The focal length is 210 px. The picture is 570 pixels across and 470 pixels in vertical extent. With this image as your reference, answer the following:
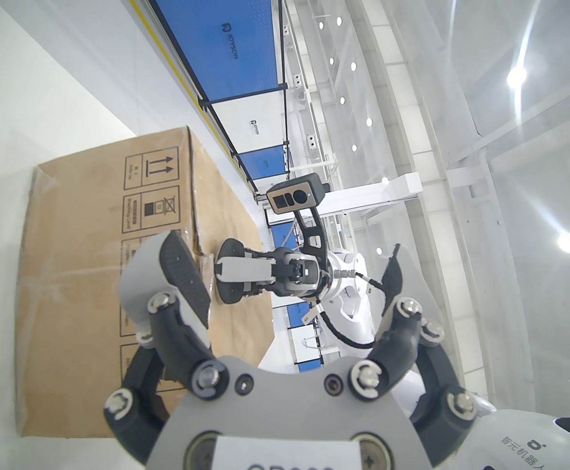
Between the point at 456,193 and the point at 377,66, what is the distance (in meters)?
3.950

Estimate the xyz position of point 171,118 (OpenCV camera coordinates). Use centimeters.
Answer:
(-101.7, -101.3, 178.7)

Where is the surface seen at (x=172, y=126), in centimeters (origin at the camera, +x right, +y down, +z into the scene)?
(-100.8, -94.3, 178.2)

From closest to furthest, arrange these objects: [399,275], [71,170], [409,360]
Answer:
[409,360] → [399,275] → [71,170]

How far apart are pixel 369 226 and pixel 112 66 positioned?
23.801 feet

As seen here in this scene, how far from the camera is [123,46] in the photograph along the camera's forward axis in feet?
4.034

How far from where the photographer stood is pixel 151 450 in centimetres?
5.6

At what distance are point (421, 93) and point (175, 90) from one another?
5.579 metres

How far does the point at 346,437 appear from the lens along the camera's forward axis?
0.050 metres

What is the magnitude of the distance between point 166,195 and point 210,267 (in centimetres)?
6.8

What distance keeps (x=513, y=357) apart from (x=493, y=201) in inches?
129.25

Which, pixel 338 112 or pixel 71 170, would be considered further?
pixel 338 112

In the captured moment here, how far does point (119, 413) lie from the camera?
2.40 inches

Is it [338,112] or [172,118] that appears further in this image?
[338,112]

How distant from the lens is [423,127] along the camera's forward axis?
4.933m

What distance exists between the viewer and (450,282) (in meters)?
4.885

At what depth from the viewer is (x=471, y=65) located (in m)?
3.630

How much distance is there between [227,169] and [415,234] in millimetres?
5093

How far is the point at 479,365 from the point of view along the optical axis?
4.711 meters

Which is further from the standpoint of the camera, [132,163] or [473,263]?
[473,263]

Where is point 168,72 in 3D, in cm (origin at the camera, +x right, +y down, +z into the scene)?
(-107.9, -145.4, 180.8)

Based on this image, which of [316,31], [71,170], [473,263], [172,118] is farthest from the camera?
[316,31]

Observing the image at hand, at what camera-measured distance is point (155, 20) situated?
5.418 feet
